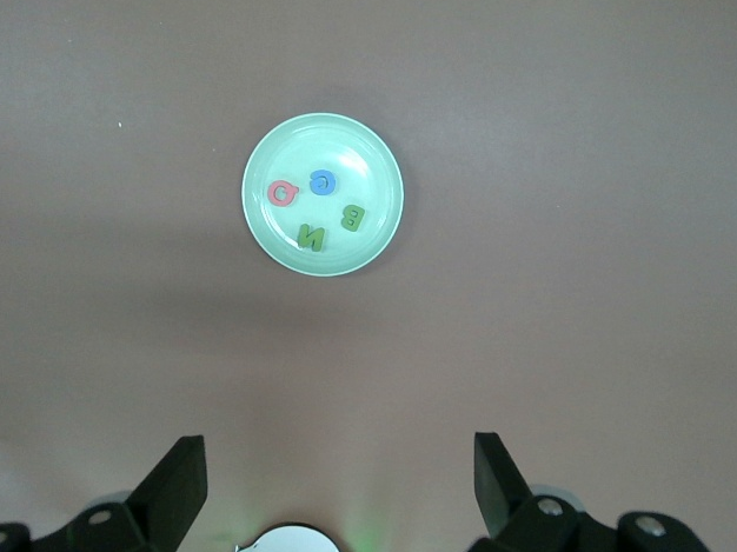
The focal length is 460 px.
**Find the depth of the surface at [443, 235].**
approx. 0.590 m

**Say the depth of the mint plate at pixel [344, 145].**
approx. 0.564 m

**Need depth of the surface at [346, 483] from the camera.**
approx. 0.668 m

**Kindly provide the distance between the surface at [131, 254] and the mint plate at pixel [344, 145].**
approx. 0.316 m

**What's the depth of the surface at [131, 254] in this frame?**
approx. 0.600 m

**what is distance between the surface at [443, 235] and the surface at [642, 237]**
approx. 0.259 m

**Say the depth of the surface at [630, 106].**
approx. 0.554 m

